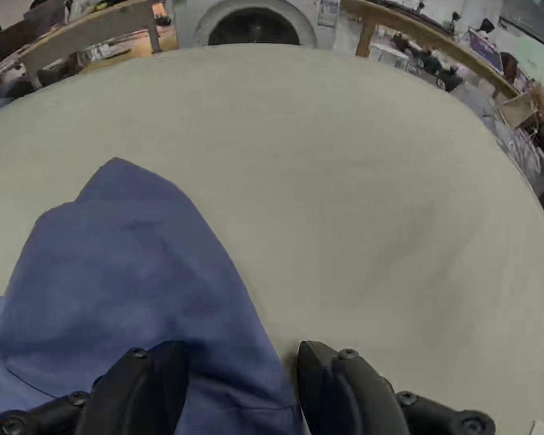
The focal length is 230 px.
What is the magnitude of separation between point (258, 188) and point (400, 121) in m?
0.25

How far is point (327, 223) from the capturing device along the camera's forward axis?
0.502 feet

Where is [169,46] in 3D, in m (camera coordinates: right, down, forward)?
(-0.377, -0.706, 0.701)

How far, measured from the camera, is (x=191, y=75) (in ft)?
1.01

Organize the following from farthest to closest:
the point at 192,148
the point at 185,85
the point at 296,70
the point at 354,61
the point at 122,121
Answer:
the point at 354,61 → the point at 296,70 → the point at 185,85 → the point at 122,121 → the point at 192,148

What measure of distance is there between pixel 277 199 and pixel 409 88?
0.47 m

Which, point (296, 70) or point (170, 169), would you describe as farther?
point (296, 70)

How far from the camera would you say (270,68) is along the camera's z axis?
0.34 meters

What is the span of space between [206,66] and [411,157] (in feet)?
1.15

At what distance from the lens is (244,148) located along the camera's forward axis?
192mm

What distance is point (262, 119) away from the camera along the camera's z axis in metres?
0.23

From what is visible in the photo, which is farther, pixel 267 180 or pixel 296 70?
pixel 296 70

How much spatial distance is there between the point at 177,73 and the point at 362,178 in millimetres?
336

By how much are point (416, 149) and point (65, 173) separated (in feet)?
1.25

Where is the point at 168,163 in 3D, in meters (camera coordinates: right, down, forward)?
(-0.085, -0.047, 0.175)

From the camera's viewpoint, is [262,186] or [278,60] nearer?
[262,186]

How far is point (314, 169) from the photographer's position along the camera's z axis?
0.605ft

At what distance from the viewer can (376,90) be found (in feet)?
1.11

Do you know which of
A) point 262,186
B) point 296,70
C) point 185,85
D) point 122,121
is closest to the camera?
point 262,186

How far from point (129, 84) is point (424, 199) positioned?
1.465 ft

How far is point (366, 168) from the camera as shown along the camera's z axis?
19.5cm

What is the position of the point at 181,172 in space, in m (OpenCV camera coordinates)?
(-0.069, -0.036, 0.168)

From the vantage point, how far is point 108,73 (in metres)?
0.37
